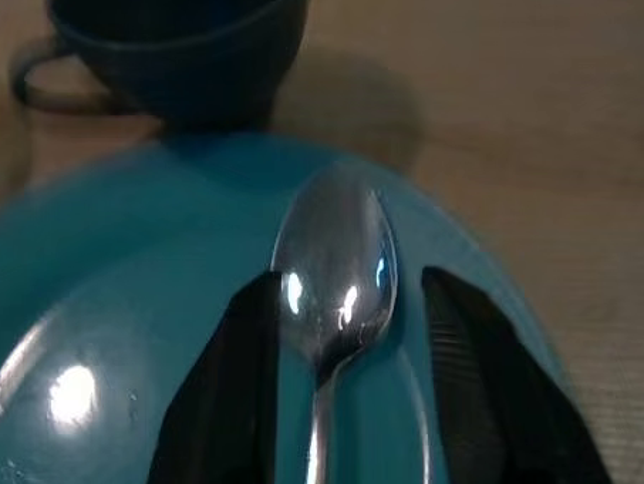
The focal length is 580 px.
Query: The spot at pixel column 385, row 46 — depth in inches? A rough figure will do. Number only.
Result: 9
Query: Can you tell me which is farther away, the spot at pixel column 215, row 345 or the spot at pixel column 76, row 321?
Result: spot at pixel column 76, row 321
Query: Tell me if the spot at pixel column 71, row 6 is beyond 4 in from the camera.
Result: Yes.
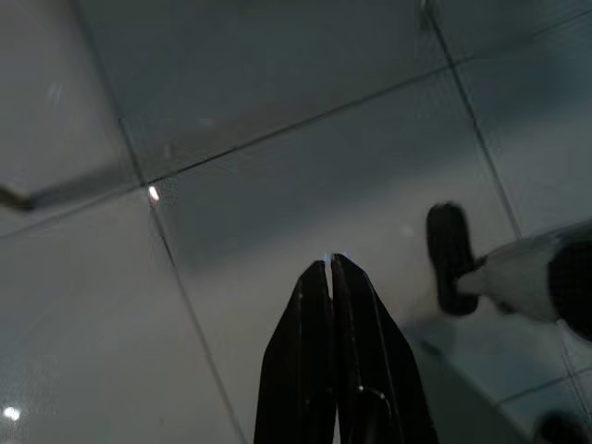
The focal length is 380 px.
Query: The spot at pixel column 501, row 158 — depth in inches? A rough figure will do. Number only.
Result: 27
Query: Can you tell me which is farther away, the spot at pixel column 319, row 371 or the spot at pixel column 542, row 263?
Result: spot at pixel column 542, row 263
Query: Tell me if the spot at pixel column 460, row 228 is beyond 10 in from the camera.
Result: Yes.
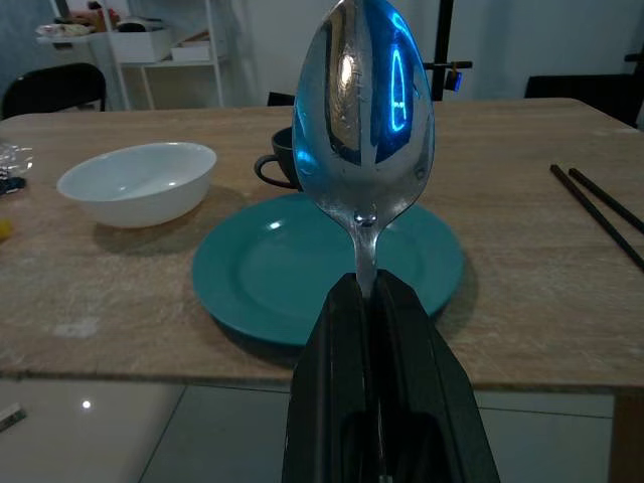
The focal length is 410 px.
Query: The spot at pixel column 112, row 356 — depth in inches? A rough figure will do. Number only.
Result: 10
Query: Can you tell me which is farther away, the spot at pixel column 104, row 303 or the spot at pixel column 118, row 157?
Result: spot at pixel column 118, row 157
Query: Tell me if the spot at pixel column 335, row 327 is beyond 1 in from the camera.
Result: Yes.
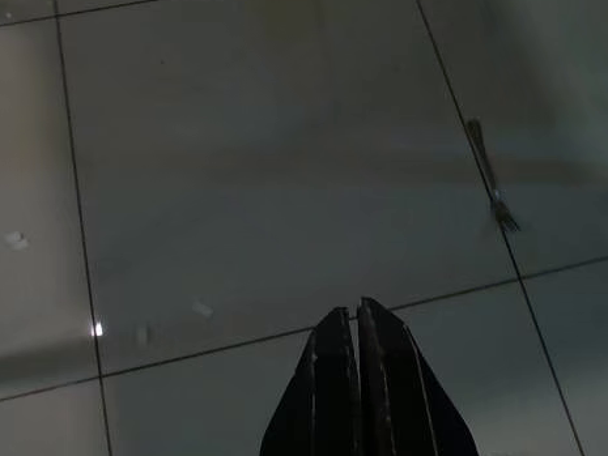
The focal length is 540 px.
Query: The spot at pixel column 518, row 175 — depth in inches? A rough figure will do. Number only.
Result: 33
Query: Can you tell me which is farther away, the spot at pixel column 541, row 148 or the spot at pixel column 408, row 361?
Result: spot at pixel column 541, row 148
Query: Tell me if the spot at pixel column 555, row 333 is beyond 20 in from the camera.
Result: Yes.
